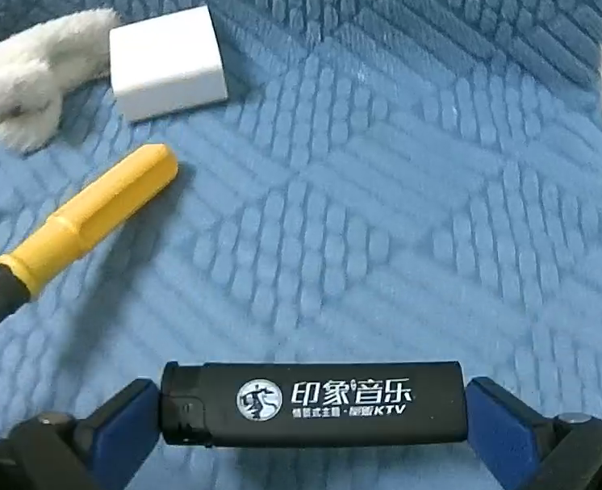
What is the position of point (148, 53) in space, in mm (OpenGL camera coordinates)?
(-74, 92, -270)

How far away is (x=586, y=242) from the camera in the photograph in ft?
0.776

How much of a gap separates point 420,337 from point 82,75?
0.701 ft

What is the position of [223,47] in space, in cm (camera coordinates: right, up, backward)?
(-4.2, 10.6, -30.5)

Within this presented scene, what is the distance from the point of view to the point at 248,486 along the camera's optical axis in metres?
0.188

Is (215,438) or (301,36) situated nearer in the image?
(215,438)

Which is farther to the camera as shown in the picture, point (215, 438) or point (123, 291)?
point (123, 291)

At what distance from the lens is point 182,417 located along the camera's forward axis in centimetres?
13.8

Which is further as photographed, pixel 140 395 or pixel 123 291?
pixel 123 291

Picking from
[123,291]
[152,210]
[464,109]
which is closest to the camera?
[123,291]

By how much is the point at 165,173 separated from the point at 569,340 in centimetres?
17.9

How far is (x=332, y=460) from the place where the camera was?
19.2 centimetres

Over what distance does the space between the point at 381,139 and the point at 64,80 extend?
0.538ft

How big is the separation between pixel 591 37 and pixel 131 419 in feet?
0.880

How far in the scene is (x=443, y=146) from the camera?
0.268 m

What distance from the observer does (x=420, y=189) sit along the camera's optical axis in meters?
0.254

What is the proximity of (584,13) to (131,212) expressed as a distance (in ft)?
0.749

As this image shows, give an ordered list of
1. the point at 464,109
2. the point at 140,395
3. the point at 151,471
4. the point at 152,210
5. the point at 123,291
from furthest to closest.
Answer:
the point at 464,109, the point at 152,210, the point at 123,291, the point at 151,471, the point at 140,395

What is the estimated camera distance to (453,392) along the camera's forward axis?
14.1cm

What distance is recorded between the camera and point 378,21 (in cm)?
28.1

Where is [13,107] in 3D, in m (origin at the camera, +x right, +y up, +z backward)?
(-0.139, 0.066, -0.257)

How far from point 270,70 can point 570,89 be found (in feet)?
0.519

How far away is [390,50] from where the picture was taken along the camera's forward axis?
0.292 meters
